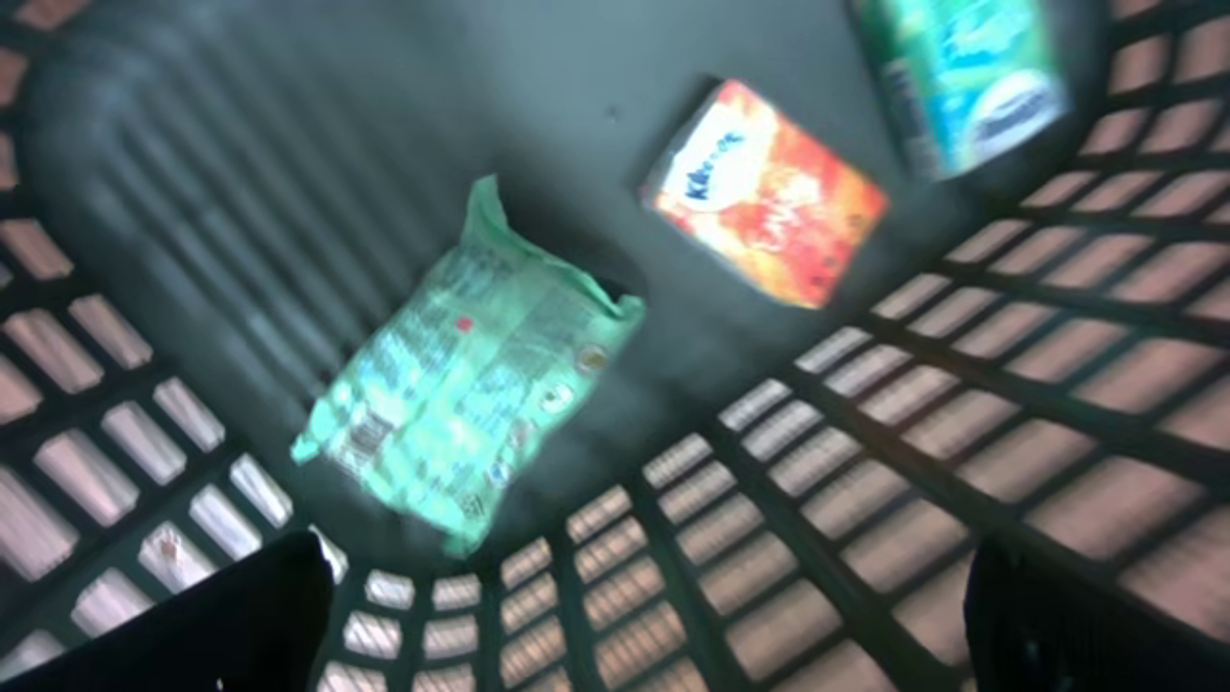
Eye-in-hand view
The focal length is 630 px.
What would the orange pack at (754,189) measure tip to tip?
7.6 cm
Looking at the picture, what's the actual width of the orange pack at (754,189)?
5.1 cm
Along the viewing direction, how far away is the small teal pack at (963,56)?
21.5 cm
